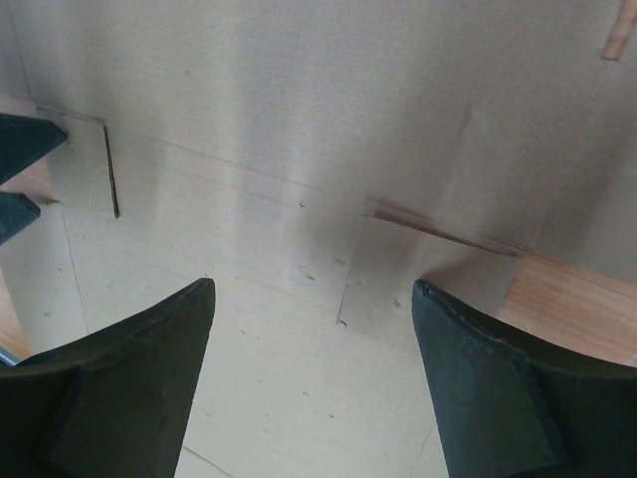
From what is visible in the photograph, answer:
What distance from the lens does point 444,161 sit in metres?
0.132

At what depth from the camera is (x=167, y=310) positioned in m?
0.110

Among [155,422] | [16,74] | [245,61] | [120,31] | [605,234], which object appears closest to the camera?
[155,422]

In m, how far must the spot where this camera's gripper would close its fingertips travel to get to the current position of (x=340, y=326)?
0.042

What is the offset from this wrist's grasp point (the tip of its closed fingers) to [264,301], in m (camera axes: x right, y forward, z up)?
(-0.019, 0.046, -0.013)

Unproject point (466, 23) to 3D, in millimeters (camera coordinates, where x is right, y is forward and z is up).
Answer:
(44, 113, 63)

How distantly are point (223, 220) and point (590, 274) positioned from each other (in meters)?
0.149

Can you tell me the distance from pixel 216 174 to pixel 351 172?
0.066 meters

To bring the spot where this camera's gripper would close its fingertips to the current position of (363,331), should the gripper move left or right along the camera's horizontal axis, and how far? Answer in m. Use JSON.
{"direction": "right", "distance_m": 0.028}

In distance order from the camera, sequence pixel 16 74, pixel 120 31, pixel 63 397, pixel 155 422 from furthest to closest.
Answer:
pixel 16 74 → pixel 120 31 → pixel 155 422 → pixel 63 397

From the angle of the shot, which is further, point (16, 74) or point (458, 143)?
point (16, 74)

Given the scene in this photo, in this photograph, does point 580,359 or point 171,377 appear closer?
point 580,359

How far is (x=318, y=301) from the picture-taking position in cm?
18.0

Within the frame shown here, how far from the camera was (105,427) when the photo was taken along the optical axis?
7.5 centimetres

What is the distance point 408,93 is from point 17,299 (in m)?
0.365

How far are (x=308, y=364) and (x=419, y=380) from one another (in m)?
0.057

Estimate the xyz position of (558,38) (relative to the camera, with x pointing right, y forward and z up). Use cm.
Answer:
(6.7, 10.5, 5.5)

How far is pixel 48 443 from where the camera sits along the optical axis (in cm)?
6.1

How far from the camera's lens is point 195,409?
0.875 ft

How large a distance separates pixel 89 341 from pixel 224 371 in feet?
0.516

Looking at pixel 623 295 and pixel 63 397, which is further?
pixel 623 295

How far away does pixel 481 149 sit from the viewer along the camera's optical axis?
125mm

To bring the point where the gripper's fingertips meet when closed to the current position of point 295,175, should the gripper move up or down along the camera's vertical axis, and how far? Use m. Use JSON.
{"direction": "up", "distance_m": 0.045}

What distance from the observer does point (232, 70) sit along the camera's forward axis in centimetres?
15.3

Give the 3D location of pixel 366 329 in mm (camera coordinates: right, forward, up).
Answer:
(23, 174, -42)

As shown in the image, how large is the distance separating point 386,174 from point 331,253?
0.141ft

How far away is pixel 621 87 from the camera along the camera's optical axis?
104 mm
